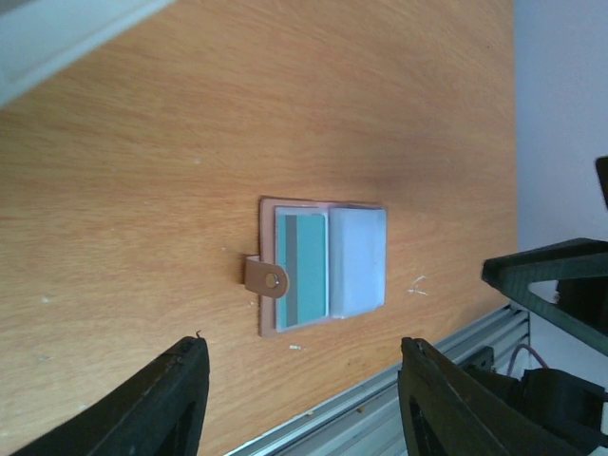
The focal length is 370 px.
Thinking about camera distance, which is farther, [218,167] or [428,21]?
[428,21]

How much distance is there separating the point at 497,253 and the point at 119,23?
618 millimetres

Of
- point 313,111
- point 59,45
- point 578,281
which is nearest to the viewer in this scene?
point 59,45

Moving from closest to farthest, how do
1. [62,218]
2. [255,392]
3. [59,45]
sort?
[59,45]
[62,218]
[255,392]

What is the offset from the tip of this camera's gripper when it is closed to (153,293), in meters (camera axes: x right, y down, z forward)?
(-0.089, 0.007, 0.126)

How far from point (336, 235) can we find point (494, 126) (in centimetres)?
44.0

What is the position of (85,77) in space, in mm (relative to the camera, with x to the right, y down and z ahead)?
(-115, -78, 196)

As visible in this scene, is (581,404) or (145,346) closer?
(145,346)

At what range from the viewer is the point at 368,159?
1.204ft

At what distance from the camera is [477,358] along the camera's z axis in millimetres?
531

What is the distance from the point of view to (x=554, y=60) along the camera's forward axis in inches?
26.18

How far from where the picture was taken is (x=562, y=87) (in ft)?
2.154

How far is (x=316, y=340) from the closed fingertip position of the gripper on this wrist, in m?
0.232

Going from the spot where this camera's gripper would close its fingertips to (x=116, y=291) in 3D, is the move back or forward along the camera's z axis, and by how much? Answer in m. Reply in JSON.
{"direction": "forward", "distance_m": 0.111}

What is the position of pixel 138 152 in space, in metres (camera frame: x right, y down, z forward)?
(-0.095, -0.042, 0.215)

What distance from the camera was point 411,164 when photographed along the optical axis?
425 millimetres

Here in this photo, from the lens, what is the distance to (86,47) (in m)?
0.169

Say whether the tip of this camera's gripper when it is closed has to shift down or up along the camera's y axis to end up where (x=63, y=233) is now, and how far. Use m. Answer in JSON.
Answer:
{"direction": "up", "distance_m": 0.030}

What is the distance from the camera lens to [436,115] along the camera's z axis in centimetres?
46.7

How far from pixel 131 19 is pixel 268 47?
0.120m

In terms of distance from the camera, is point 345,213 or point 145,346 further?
point 345,213

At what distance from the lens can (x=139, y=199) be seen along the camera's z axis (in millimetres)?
215

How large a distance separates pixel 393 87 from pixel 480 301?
1.175ft

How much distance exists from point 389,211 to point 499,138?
0.358 m

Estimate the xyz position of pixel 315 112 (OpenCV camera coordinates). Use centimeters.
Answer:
(1.3, -9.6, 31.7)

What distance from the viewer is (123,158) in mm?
209
